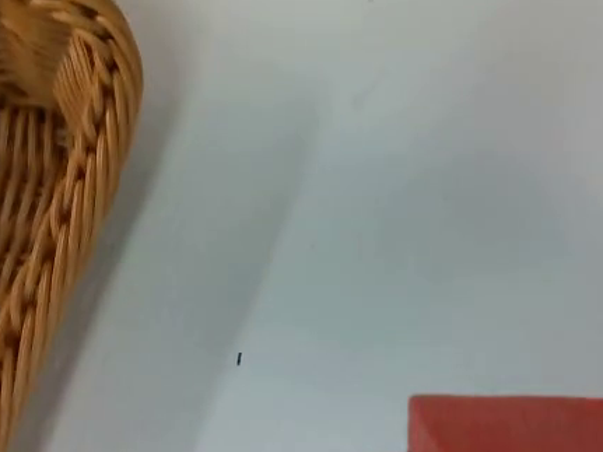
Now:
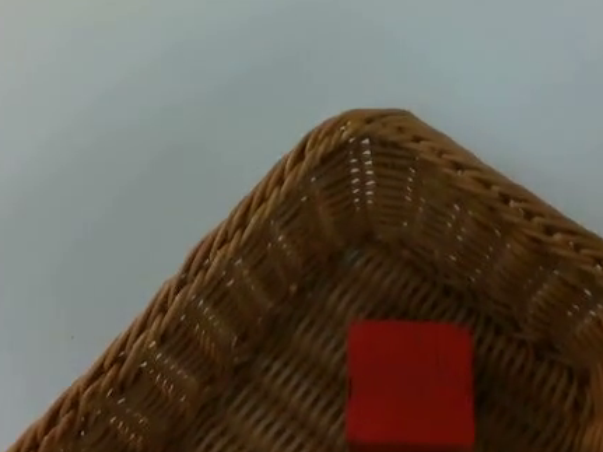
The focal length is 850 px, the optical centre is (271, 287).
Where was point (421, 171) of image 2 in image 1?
out of view
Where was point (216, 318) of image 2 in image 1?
out of view
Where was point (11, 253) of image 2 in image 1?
out of view
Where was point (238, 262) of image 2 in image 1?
out of view
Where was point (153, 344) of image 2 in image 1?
out of view
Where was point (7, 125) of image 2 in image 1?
out of view
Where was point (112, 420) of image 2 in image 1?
out of view
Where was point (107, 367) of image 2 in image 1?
out of view
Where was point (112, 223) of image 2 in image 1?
out of view
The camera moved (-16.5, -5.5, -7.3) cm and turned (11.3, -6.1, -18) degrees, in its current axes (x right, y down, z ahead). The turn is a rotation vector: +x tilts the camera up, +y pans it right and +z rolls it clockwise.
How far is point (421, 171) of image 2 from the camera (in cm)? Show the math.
Same point in image 1: out of view, so can't triangulate
Depth ≈ 37.1 cm
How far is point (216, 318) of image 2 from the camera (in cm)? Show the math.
Same point in image 1: out of view, so can't triangulate
Depth ≈ 37.0 cm
